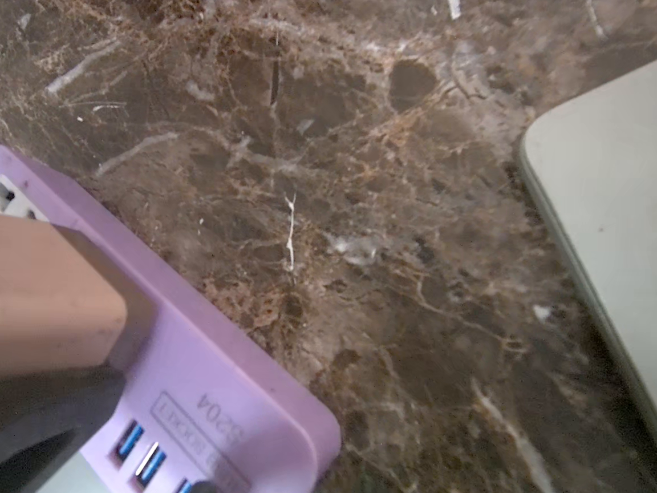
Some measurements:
Estimate the camera's range to point 297,66. In inches, please.

Roughly 5.9 inches from the viewpoint.

Estimate the camera's range to point 41,110. In inches, please.

Roughly 6.7 inches from the viewpoint.

Estimate the camera's range to point 210,216. In inches, please.

Roughly 5.6 inches from the viewpoint.

Estimate the camera's range to point 416,268. In inches, please.

Roughly 4.9 inches from the viewpoint.

Estimate the camera's range to point 272,291. In inches, please.

Roughly 5.2 inches from the viewpoint.

Estimate the camera's range to point 37,27. In inches, please.

Roughly 7.2 inches from the viewpoint.

